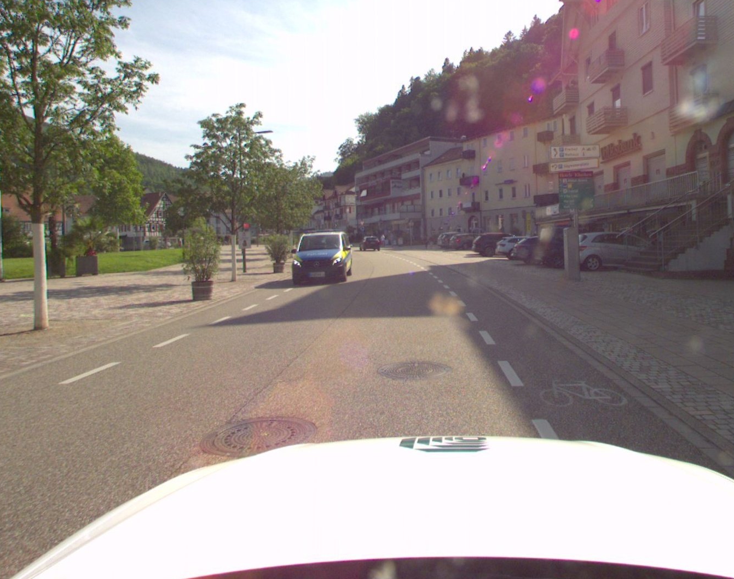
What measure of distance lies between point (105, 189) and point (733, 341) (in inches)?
437

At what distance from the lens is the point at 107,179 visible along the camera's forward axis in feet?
40.0

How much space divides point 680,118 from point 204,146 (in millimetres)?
20898

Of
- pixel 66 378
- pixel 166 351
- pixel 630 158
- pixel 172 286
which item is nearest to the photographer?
pixel 66 378

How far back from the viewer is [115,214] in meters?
46.2

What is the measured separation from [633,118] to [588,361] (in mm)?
26565

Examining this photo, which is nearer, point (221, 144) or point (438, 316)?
point (438, 316)

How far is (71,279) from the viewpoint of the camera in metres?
27.5

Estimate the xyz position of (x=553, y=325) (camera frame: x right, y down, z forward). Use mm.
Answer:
(3195, 599, 8768)

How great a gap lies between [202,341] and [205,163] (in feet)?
44.0

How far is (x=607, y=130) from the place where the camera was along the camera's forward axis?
30010 millimetres

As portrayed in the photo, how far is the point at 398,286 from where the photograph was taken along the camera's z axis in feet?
56.0

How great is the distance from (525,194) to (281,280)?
48757 millimetres

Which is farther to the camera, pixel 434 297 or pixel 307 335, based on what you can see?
pixel 434 297

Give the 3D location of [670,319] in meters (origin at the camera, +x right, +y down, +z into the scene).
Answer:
(5.36, 0.52, 8.79)

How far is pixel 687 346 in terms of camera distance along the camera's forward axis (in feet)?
21.7

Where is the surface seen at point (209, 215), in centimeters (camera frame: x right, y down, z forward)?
(-596, -292, 2155)

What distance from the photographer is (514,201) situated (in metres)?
65.9

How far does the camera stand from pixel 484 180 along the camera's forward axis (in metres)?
70.9

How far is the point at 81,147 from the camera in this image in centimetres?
994

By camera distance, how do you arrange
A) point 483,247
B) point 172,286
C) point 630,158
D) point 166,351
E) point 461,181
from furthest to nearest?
point 461,181
point 483,247
point 630,158
point 172,286
point 166,351

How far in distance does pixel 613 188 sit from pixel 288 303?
25.3 metres

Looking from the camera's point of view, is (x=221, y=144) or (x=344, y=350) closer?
(x=344, y=350)
